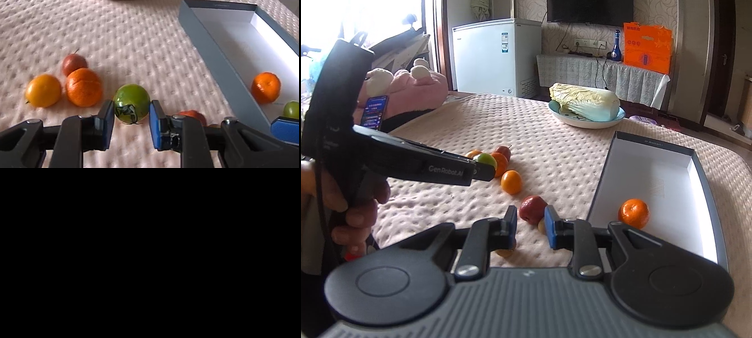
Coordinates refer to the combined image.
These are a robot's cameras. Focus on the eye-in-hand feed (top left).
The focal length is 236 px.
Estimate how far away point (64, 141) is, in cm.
8.0
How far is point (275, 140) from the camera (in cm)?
7.2
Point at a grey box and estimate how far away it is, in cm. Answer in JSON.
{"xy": [211, 42], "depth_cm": 29.5}
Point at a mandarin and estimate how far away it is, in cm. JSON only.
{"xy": [265, 87], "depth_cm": 24.5}
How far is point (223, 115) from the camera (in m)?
0.247
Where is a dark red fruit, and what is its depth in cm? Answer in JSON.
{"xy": [73, 64], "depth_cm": 25.0}
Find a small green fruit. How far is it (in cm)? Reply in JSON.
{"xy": [293, 109], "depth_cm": 22.7}
